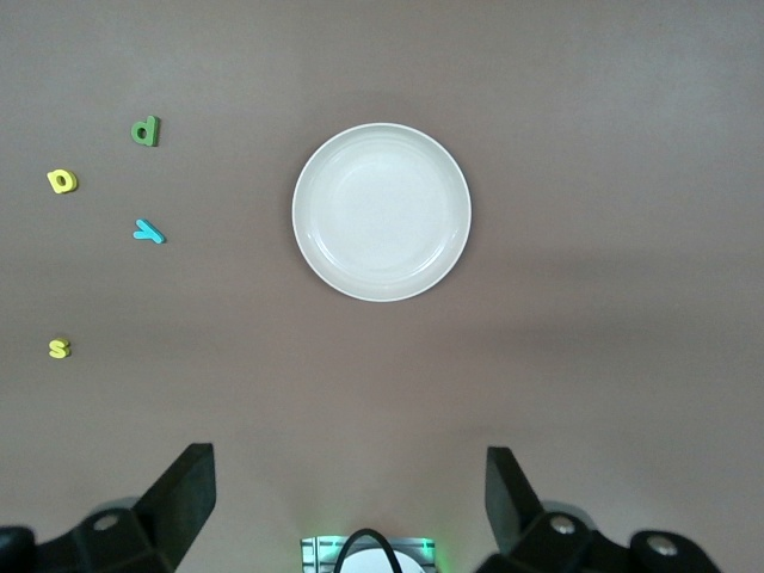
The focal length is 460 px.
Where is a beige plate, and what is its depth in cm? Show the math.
Location: (382, 211)
Edges: (291, 212), (470, 212)
Apparent span = 470 − 291 = 179 px
Physical span ≈ 19.9 cm
Distance from the camera = focal length × physical span ÷ apparent span = 460 × 19.9 ÷ 179 = 51.1 cm
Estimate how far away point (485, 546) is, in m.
0.673
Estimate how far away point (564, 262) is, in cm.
55.0
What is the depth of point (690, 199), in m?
0.528
